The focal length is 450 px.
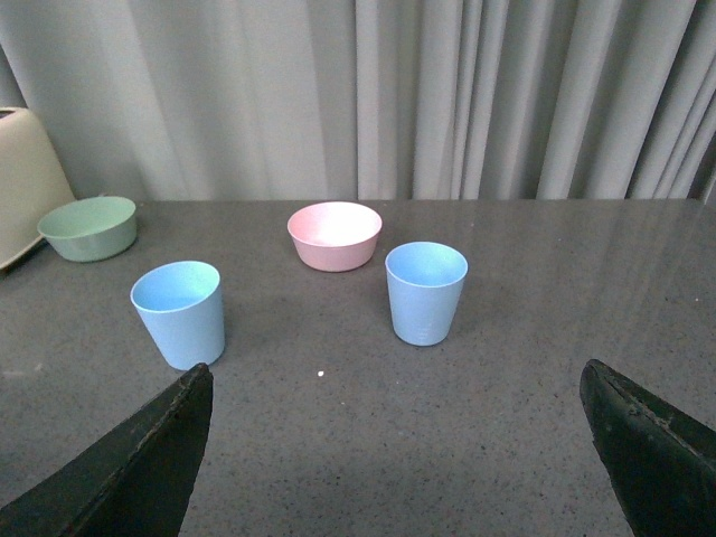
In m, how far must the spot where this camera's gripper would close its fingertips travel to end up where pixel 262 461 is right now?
0.28

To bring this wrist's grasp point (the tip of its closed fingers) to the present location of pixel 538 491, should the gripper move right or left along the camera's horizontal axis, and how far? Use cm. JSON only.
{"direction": "right", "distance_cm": 12.2}

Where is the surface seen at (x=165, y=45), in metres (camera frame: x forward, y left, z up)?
(0.620, 0.272, 0.321)

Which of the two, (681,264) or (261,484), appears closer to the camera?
(261,484)

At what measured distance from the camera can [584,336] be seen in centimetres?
45.9

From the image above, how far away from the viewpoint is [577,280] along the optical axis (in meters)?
0.54

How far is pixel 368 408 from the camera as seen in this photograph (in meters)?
0.38

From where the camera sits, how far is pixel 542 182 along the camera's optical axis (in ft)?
2.43

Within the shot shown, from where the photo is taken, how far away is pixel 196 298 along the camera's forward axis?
443 mm

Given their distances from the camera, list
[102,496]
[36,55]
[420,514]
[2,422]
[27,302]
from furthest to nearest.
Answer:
1. [36,55]
2. [27,302]
3. [2,422]
4. [420,514]
5. [102,496]

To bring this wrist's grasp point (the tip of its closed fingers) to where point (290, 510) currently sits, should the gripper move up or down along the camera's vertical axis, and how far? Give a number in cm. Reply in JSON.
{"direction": "down", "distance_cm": 14.3}

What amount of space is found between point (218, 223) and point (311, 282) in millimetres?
227

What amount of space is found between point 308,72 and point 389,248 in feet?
0.90

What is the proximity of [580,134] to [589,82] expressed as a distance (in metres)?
0.08

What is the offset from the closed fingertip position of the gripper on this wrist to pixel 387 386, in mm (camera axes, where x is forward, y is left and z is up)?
(303, -19, -80)

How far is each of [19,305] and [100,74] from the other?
14.45 inches

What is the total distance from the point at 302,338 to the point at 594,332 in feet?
1.00

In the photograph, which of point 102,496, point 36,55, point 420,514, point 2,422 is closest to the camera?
point 102,496

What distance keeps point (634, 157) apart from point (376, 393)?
571mm

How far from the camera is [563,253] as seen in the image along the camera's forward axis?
0.60 m

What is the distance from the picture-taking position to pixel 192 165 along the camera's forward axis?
2.362 ft

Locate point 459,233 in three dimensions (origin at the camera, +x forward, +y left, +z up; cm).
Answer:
(65.0, -14.7, 5.9)

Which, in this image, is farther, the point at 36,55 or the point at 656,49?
the point at 36,55

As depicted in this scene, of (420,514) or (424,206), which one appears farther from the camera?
(424,206)

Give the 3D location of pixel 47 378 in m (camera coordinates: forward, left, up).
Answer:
(0.414, 0.291, -0.099)

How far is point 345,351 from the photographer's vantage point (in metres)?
0.44

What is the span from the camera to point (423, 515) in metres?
0.31
